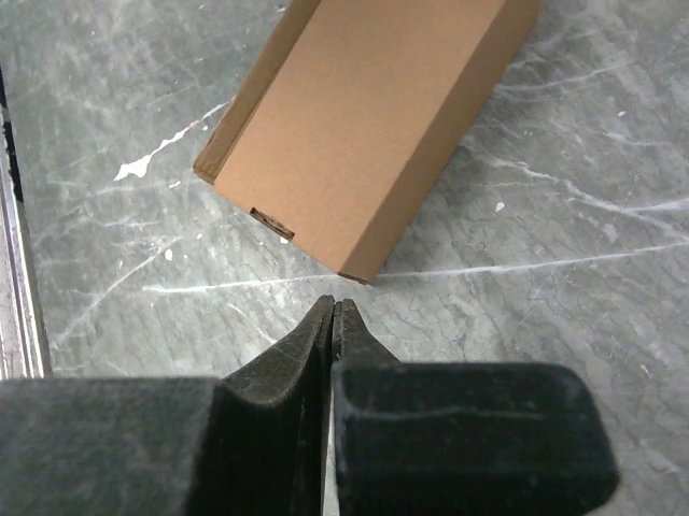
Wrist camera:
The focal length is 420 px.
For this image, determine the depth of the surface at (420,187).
Looks like 227mm.
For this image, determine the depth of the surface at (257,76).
Looks like 248mm.
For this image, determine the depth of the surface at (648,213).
Looks like 203mm.
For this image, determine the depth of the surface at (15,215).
Looks like 373mm.
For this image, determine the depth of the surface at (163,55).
Looks like 338mm.
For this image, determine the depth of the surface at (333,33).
Looks like 219mm.
